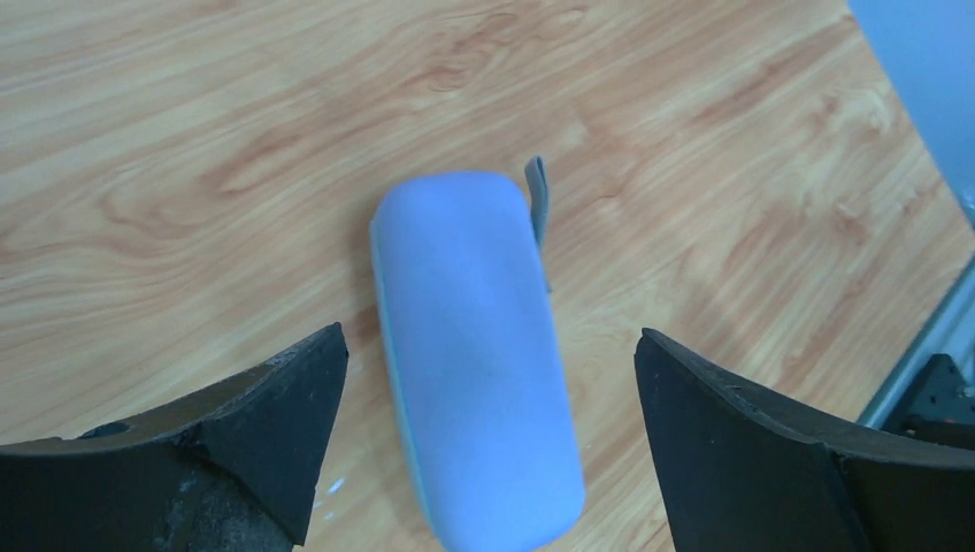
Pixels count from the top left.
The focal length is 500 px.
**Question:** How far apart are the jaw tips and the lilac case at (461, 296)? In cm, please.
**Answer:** ~6.9 centimetres.

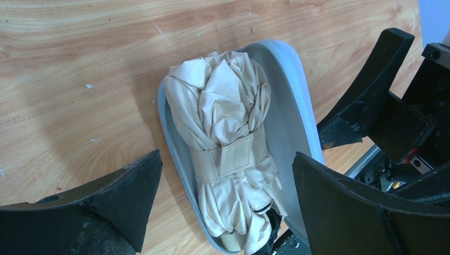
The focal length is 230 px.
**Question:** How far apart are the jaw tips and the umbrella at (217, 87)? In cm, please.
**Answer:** ~4.9 centimetres.

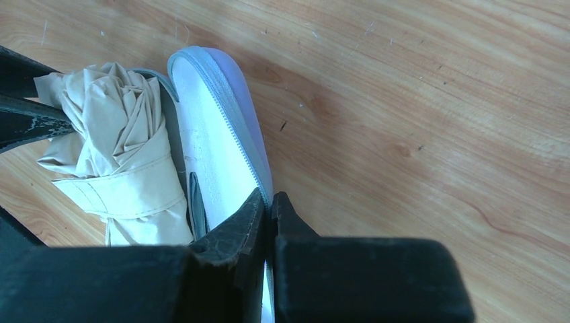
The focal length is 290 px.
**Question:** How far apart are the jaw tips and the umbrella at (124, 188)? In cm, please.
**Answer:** ~8.5 centimetres.

